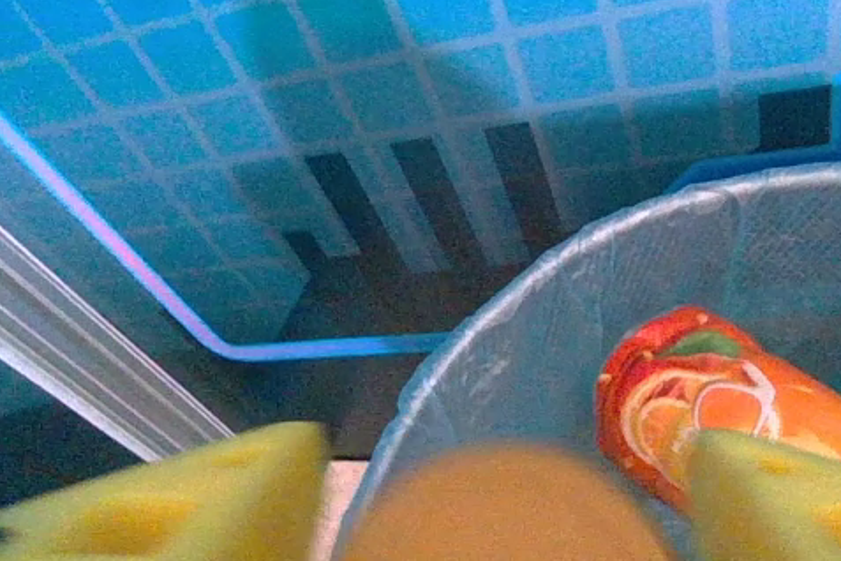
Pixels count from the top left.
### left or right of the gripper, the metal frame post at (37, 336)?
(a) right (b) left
(b)

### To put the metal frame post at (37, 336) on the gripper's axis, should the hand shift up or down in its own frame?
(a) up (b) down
(b)

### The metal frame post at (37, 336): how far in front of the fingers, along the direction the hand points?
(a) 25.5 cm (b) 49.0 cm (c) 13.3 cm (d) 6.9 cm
(a)

